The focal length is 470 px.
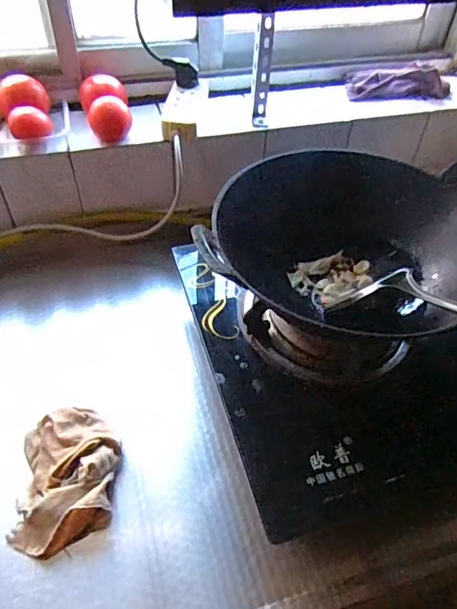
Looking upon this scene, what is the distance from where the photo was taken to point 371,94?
80.9cm

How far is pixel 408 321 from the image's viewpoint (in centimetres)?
50.4

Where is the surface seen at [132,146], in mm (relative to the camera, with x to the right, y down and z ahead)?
(-142, -235, 697)

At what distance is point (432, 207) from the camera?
0.55 metres

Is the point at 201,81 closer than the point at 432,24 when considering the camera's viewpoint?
Yes

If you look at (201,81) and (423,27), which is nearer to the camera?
(201,81)

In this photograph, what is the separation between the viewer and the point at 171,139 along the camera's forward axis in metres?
0.68

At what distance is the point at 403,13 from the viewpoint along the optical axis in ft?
2.79

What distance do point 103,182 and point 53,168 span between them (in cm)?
7.3

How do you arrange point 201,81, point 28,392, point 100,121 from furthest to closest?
point 28,392
point 201,81
point 100,121

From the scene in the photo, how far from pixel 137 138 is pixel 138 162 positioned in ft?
0.12

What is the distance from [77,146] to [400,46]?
63.5cm

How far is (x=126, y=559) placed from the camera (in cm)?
46.9

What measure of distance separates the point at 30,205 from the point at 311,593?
0.63 m

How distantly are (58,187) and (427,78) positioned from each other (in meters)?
0.64

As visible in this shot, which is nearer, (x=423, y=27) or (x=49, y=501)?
(x=49, y=501)

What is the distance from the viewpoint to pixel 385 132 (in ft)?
2.60

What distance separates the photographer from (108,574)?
45.9cm

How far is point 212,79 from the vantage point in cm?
75.8

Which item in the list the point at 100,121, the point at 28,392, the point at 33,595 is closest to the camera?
the point at 33,595

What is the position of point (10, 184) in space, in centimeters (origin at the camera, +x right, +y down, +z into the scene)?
(-31.6, -17.4, 68.2)

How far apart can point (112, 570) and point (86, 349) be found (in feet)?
1.90

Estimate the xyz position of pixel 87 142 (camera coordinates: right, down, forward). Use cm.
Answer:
(-20.5, -23.6, 68.4)
